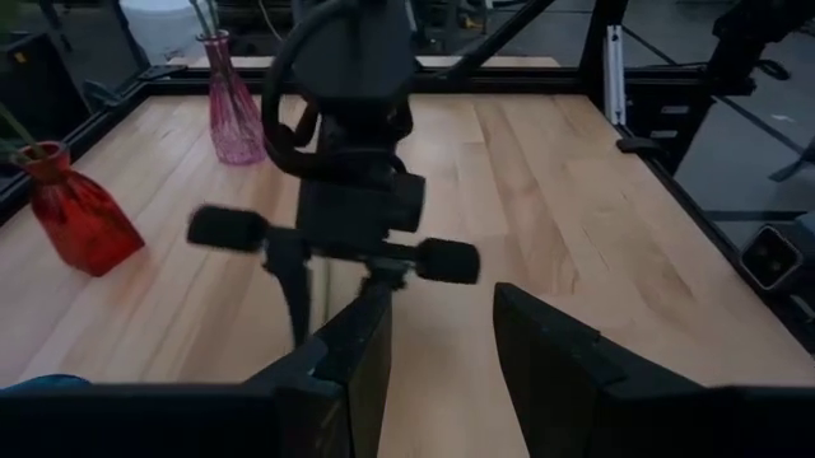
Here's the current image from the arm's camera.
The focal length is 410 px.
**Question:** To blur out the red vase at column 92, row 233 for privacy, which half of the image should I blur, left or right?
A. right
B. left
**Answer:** B

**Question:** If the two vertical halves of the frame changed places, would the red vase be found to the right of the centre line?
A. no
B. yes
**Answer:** B

